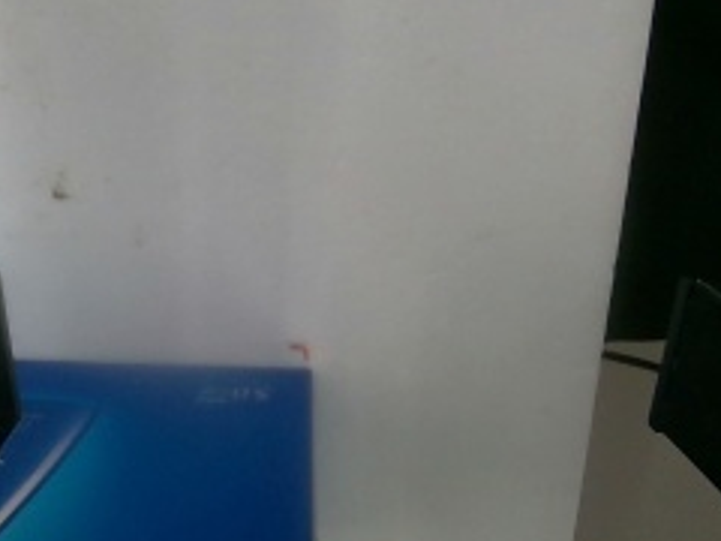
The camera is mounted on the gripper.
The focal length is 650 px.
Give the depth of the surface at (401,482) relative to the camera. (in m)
0.347 m.
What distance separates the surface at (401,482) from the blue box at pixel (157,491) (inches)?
6.3 in.
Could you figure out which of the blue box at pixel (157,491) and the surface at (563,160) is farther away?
The surface at (563,160).
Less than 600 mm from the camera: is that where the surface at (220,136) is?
Yes.
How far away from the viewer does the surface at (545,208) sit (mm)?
308 mm.
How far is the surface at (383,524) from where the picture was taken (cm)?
35.4 cm.
